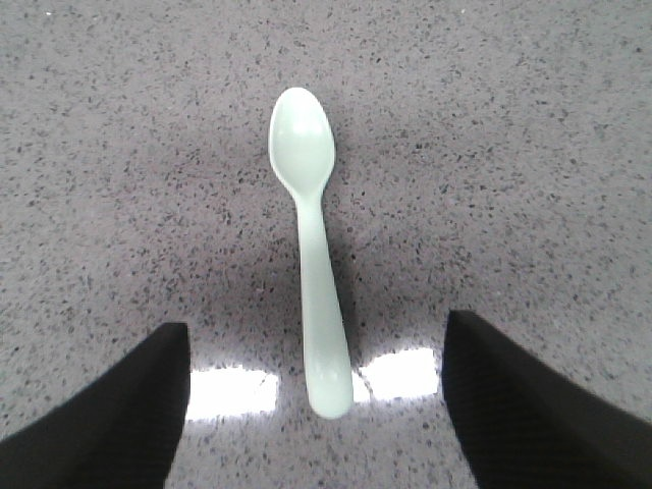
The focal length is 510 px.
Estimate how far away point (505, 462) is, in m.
0.085
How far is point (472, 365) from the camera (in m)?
0.098
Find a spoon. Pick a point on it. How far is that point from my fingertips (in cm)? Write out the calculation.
Where the fingertips would meet: pixel (315, 350), depth ≈ 12.0 cm
Spoon: pixel (311, 246), depth ≈ 24.2 cm
Ahead = object depth - fingertip depth = 24.2 - 12.0 = 12.2 cm
Right of the fingertips ≈ -0.2 cm
Down from the fingertips ≈ -2.0 cm
Straight-line distance = √(ahead² + right² + down²) = √(12.2² + (-0.2)² + (-2.0)²) = 12.4 cm
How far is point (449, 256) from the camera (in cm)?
25.3
